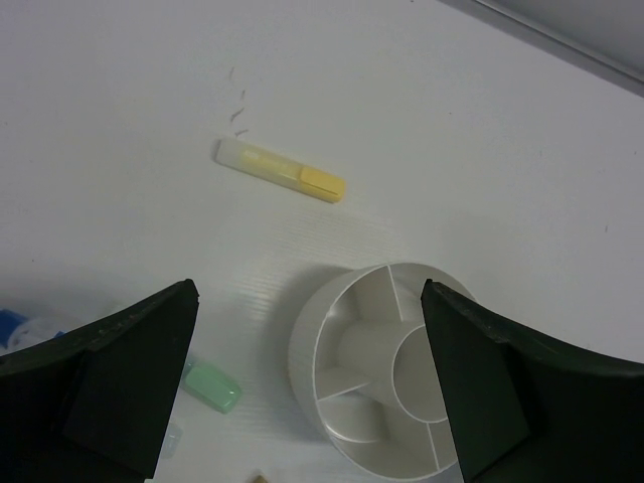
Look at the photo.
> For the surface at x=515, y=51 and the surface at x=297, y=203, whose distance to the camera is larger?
the surface at x=515, y=51
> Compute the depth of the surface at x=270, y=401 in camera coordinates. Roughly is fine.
about 33 cm
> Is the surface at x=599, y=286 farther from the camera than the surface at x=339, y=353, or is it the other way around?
the surface at x=599, y=286
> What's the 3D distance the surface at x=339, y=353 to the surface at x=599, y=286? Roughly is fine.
about 36 cm
